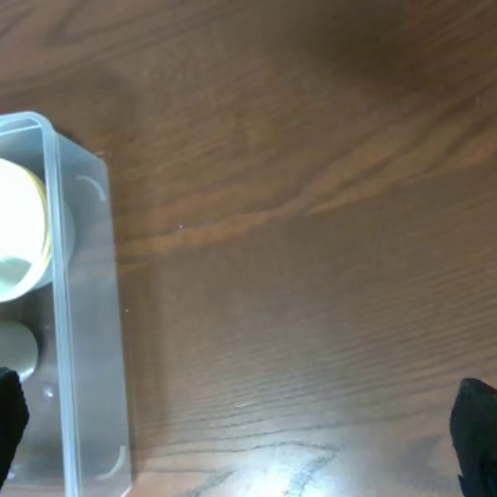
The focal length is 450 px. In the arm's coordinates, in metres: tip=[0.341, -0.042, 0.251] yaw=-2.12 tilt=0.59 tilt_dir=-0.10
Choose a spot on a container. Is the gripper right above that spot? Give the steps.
Container: at (72, 456)
Where the gripper would land: (328, 324)
Error right in the image ≈ -0.159 m
Error up in the image ≈ -0.085 m
Image right, in the arm's axes = (cos(yaw), sin(yaw)) = (cos(-2.12), sin(-2.12)) = (-0.522, -0.853)
Image up, in the arm's axes = (-sin(yaw), cos(yaw)) = (0.853, -0.522)
Move = error right × image right + error up × image up = -0.159 × (-0.522, -0.853) + (-0.085) × (0.853, -0.522) = (0.010, 0.180) m
New position = tip + move = (0.341, -0.042) + (0.010, 0.180) = (0.351, 0.138) m
Length of the move = √(0.010² + 0.180²) = 0.180 m
Lined up (within 0.02 m)? 0.180 ≥ 0.02, so no
